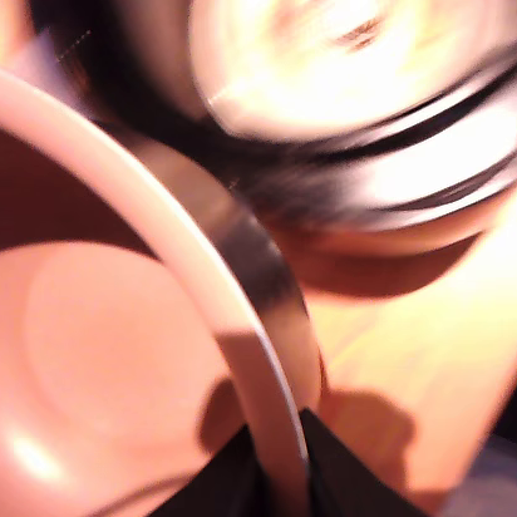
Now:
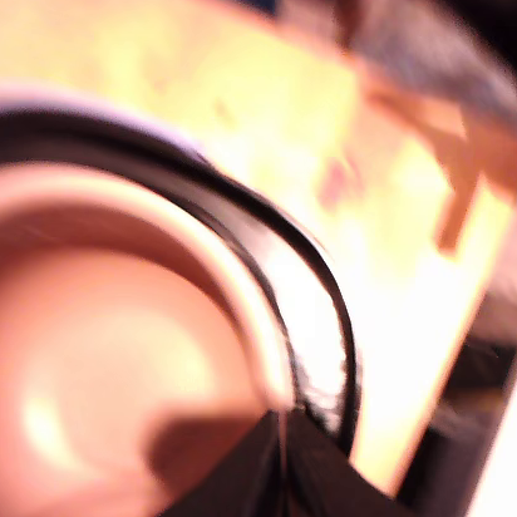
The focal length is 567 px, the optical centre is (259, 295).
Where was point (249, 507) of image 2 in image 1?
on the gripper
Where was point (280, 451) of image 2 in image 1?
on the gripper
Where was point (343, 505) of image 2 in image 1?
on the gripper
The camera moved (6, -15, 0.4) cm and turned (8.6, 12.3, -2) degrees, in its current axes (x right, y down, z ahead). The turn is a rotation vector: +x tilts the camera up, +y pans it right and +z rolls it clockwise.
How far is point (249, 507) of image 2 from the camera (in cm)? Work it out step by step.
In image 1: it moves with the camera, so can't triangulate
Depth ~ 8.9 cm
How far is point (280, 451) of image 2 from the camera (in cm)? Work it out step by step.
In image 1: it moves with the camera, so can't triangulate
Depth ~ 11.7 cm
